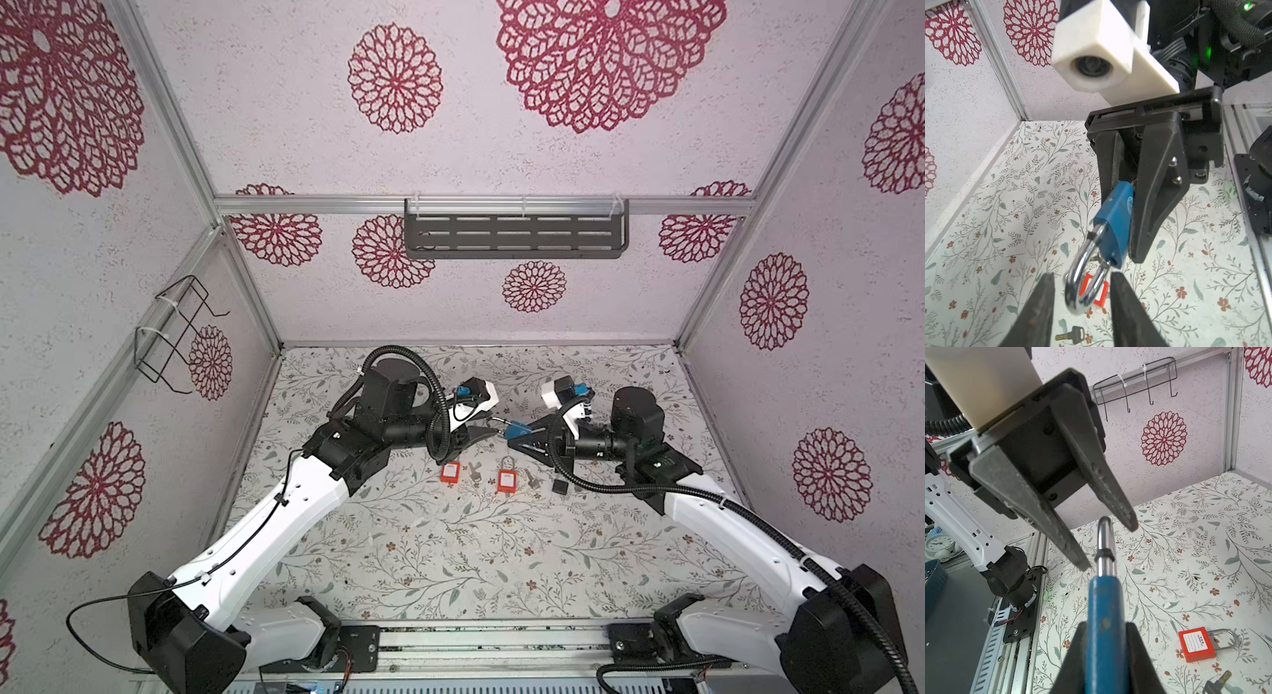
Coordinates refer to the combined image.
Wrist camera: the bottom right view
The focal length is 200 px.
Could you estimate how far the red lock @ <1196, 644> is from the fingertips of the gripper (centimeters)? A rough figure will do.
30
